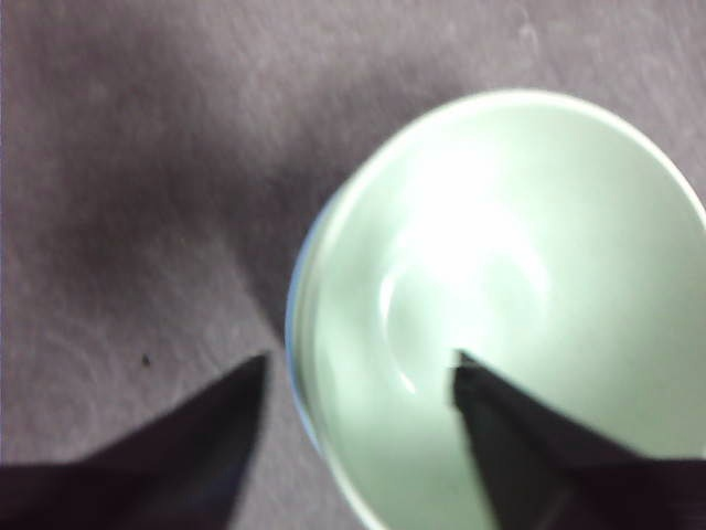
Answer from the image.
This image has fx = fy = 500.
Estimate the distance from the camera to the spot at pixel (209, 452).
9.4 centimeters
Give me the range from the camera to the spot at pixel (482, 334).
22.6 centimeters
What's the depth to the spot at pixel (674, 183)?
18.5 centimeters
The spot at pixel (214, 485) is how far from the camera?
9.7 centimeters
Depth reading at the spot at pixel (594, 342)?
21.1 centimeters
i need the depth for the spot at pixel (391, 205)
19.9 centimeters
